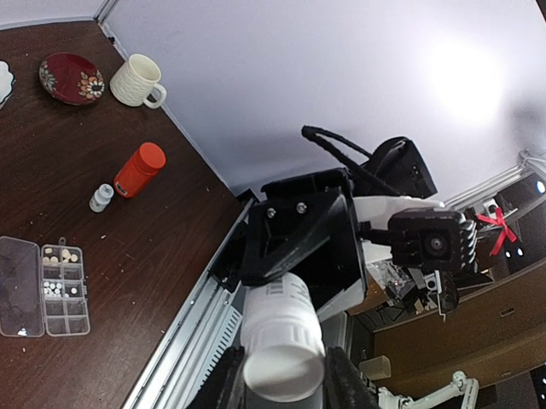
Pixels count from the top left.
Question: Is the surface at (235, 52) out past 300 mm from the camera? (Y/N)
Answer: Y.

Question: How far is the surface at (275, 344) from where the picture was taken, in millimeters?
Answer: 84 mm.

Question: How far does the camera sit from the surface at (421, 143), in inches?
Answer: 24.6 in.

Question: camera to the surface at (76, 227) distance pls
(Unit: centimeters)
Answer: 37.5 cm.

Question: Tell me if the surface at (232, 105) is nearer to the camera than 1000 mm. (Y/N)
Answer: Y.

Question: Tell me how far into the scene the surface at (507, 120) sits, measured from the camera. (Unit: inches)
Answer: 20.9 in.

